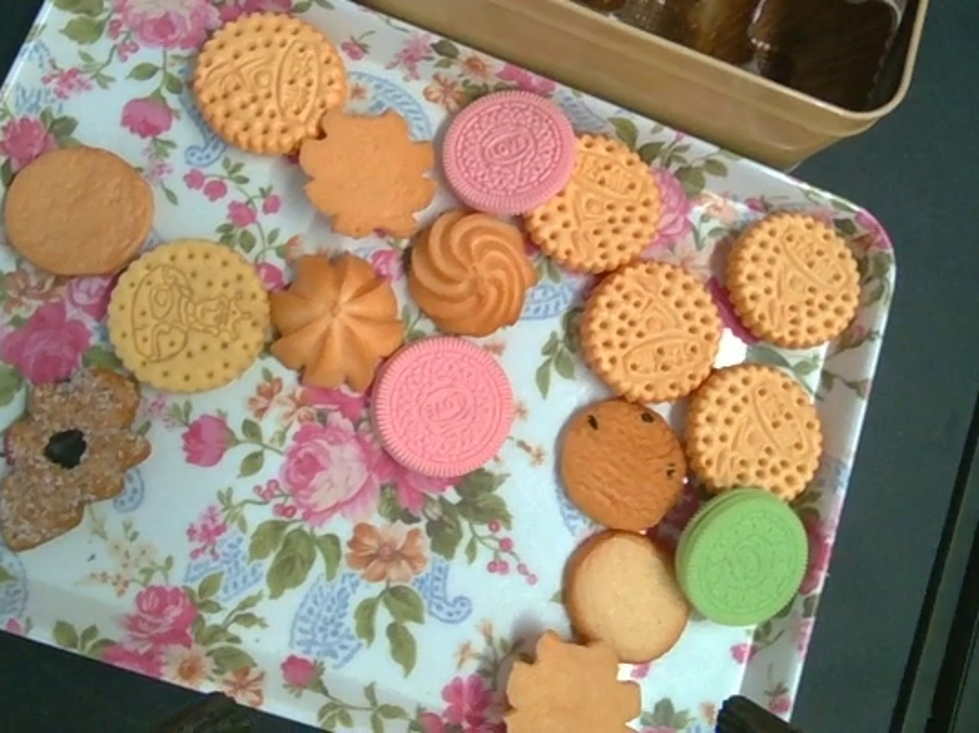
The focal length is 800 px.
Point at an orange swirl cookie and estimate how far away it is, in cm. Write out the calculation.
Pixel: (469, 272)
Opposite edges: (410, 265), (534, 283)
Apparent size = sqrt((534 - 410)^2 + (283 - 265)^2) = 125 px
True size: about 4.1 cm
Depth = focal length * true size / apparent size = 800 * 4.1 / 125 = 26.2 cm
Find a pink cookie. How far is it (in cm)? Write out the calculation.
Pixel: (507, 148)
Opposite edges: (448, 183), (569, 122)
Apparent size = sqrt((569 - 448)^2 + (183 - 122)^2) = 136 px
True size: about 4.4 cm
Depth = focal length * true size / apparent size = 800 * 4.4 / 136 = 25.9 cm
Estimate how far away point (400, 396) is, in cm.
25.1
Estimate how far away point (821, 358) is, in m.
0.283
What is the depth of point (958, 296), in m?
0.298
